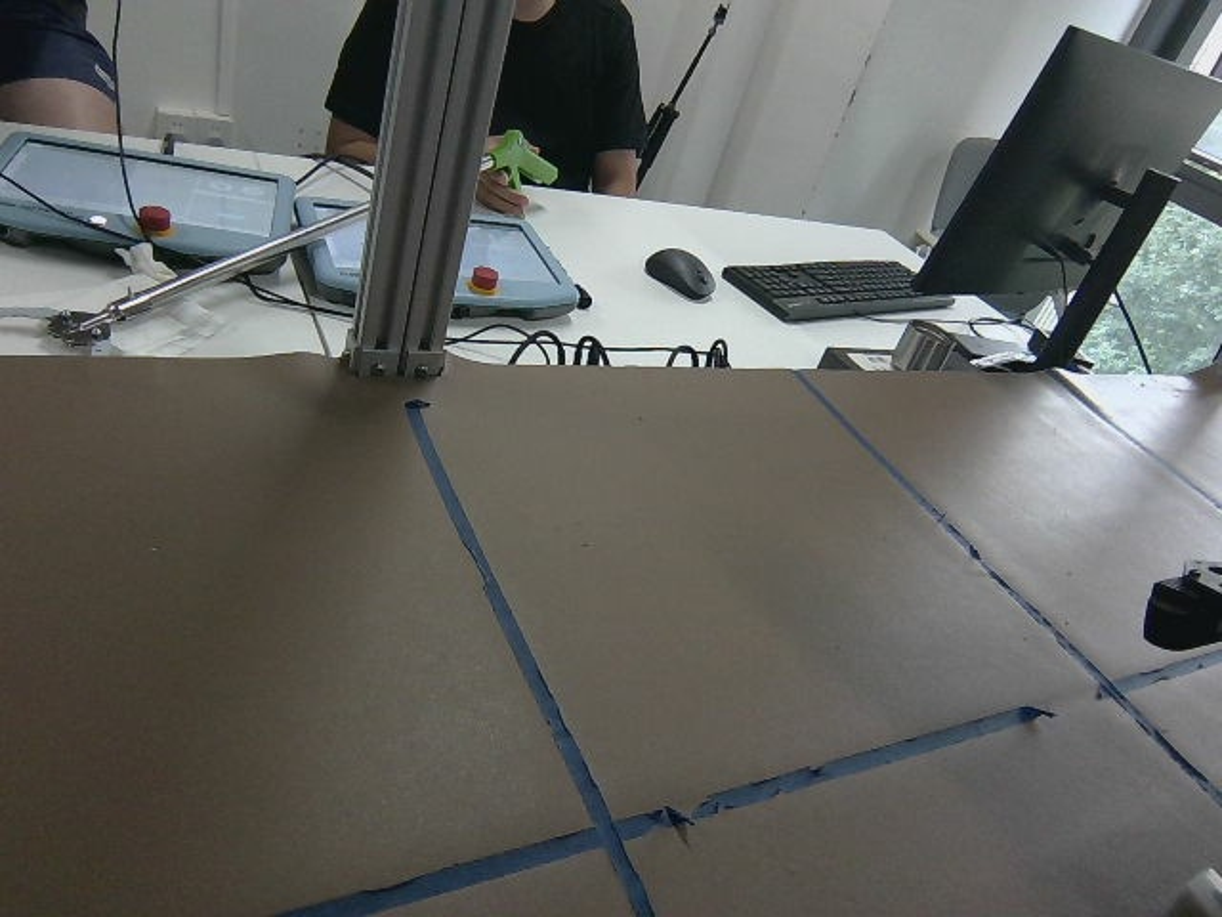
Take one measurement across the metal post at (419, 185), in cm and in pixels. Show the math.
Real size: about 6.1 cm
Opposite edges: (377, 179), (471, 193)
Apparent size = sqrt((471 - 377)^2 + (193 - 179)^2) = 95 px
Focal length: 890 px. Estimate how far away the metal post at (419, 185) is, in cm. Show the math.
Depth = focal length * real size / apparent size = 890 * 6.1 / 95 = 57.1 cm
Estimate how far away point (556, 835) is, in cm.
40.0
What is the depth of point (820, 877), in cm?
42.1
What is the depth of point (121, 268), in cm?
85.5
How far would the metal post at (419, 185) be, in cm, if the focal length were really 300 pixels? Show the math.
Depth = focal length * real size / apparent size = 300 * 6.1 / 95 = 19.3 cm
